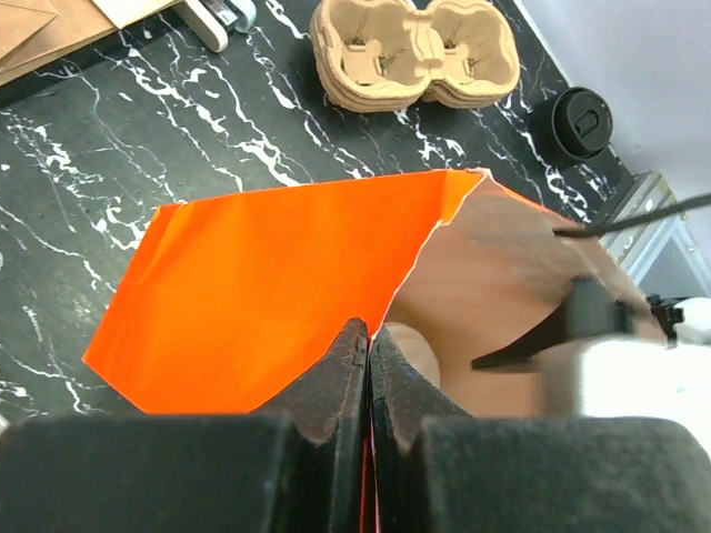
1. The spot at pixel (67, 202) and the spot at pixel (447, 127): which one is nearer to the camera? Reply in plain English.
I'd say the spot at pixel (67, 202).
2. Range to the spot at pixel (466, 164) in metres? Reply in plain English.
That's 0.534 m.
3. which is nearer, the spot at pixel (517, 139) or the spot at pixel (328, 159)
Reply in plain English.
The spot at pixel (328, 159), I think.
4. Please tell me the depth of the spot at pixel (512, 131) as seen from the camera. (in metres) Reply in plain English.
Around 0.570 m.
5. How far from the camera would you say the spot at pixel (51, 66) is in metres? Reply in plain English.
Somewhere near 0.376 m.
